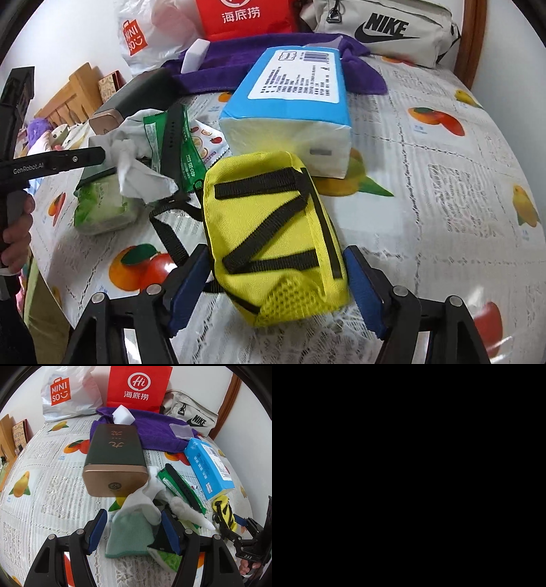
Prompt: How far does the mint-green cloth seen at (130, 535) lie from the point of view of this shot?
1: 109 mm
2: 185 mm
Response: 1: 109 mm

Prompt: Which sits closer to the camera, pixel (207, 503) or the crumpled white cloth seen at (149, 491), in this frame?
1: pixel (207, 503)
2: the crumpled white cloth seen at (149, 491)
Response: 2: the crumpled white cloth seen at (149, 491)

Prompt: Which is closer to where the photo was taken from, pixel (58, 509) or pixel (191, 444)?
1: pixel (58, 509)
2: pixel (191, 444)
Response: 1: pixel (58, 509)

Prompt: What's the depth of pixel (109, 417) in this frame?
1: 434 mm
2: 240 mm
3: 133 mm
4: 73 mm
Response: 2: 240 mm

Prompt: how about pixel (213, 501), is it farther than 400 mm from the camera
1: No
2: Yes
Response: 1: No

